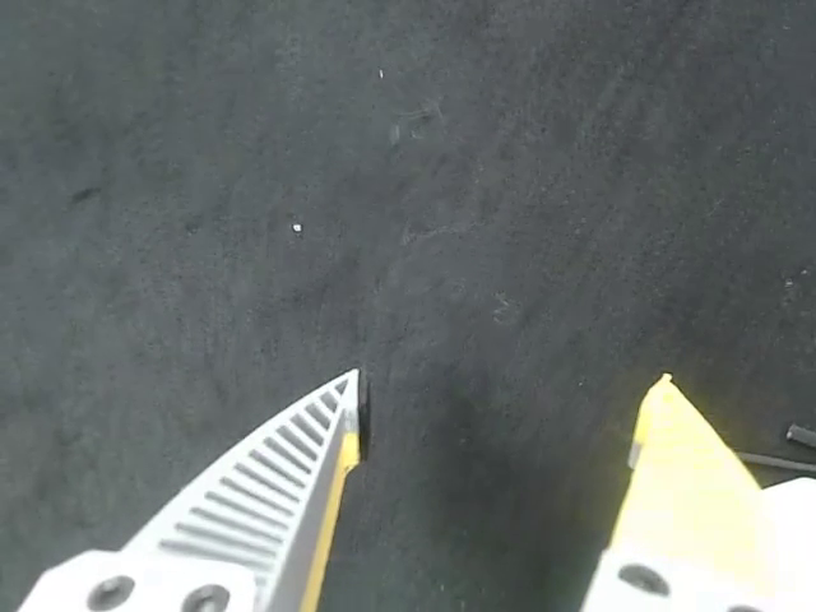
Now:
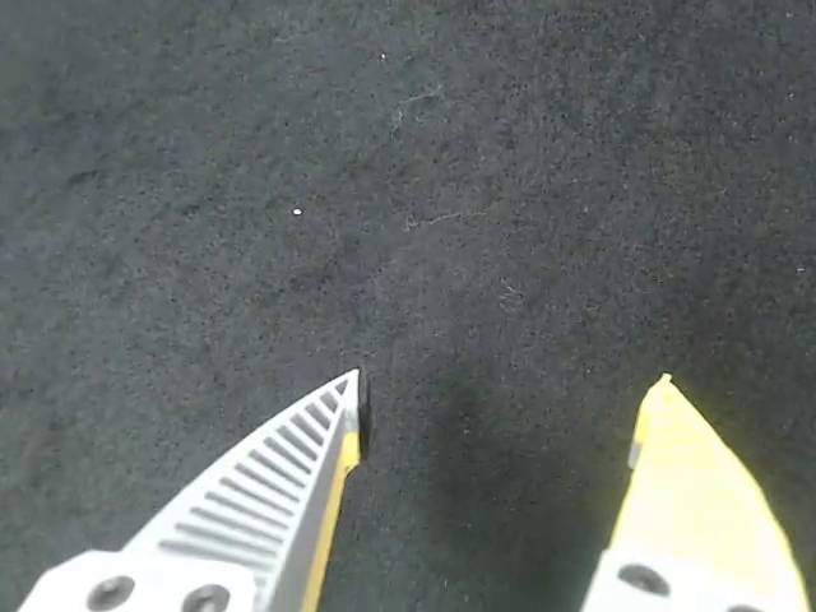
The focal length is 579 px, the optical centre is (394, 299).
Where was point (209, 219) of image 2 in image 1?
[212, 234]
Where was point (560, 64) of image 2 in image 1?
[558, 78]
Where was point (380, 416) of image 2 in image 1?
[379, 424]
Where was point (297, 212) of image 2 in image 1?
[297, 227]
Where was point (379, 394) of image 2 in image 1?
[378, 403]
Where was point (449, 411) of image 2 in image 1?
[447, 420]
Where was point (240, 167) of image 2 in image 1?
[242, 180]
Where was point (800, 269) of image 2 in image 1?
[788, 283]
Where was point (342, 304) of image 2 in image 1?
[342, 315]
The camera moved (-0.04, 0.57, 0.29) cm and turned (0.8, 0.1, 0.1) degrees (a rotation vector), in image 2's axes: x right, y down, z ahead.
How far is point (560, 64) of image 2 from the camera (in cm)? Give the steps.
Same point in image 1: (558, 78)
Lens distortion: small
With the camera's turn undone = (558, 78) rotated by (-0.8, -0.1, -0.1) degrees = (556, 87)
Parallax in y = 87 − 64 = 23 px
Pixels from centre = 87 − 299 = -212 px
Depth = (focal length × move down − pixels from centre × move ahead) ÷ parallax = (579 × 0.57 − (-212) × 0.29) ÷ 23 = (330.03 − (-61.48)) ÷ 23 = 391.51 ÷ 23 = 17.0 cm
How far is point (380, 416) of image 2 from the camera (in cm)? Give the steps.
Same point in image 1: (379, 424)
Lens distortion: small
With the camera's turn undone = (379, 424) rotated by (-0.8, -0.1, -0.1) degrees = (378, 433)
Parallax in y = 433 − 416 = 17 px
Pixels from centre = 433 − 299 = 134 px
Depth = (focal length × move down − pixels from centre × move ahead) ÷ parallax = (579 × 0.57 − 134 × 0.29) ÷ 17 = (330.03 − 38.86) ÷ 17 = 291.17 ÷ 17 = 17.1 cm
